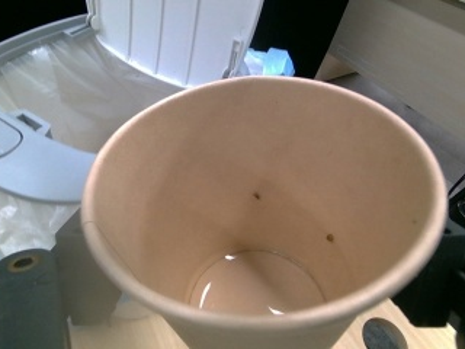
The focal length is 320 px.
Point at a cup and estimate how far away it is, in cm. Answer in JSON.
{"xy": [265, 218], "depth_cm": 13.8}
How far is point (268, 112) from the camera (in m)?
0.102
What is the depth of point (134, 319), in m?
0.348
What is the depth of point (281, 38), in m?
1.206
